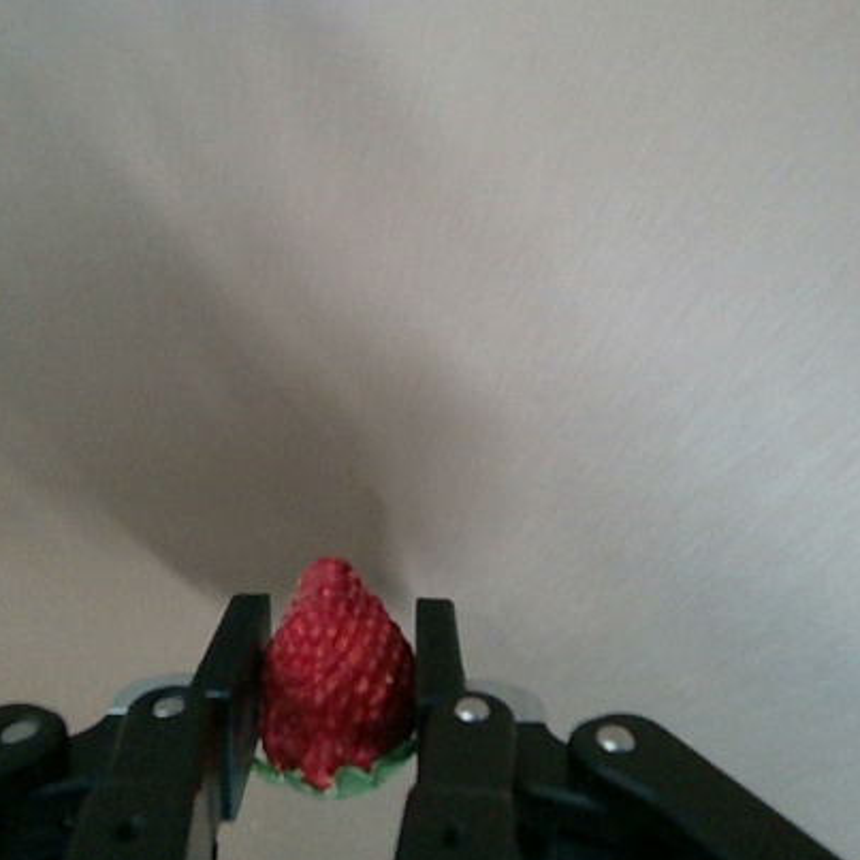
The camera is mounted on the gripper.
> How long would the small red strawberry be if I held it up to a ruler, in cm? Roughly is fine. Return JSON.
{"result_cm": 4}
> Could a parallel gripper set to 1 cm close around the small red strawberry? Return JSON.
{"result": false}
